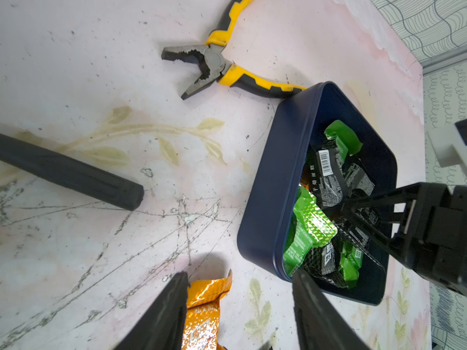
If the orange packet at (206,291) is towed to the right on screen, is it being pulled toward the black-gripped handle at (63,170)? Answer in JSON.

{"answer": "no"}

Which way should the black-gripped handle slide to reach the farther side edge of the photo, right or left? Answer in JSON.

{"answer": "right"}

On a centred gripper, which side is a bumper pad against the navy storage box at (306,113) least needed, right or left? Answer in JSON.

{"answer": "left"}

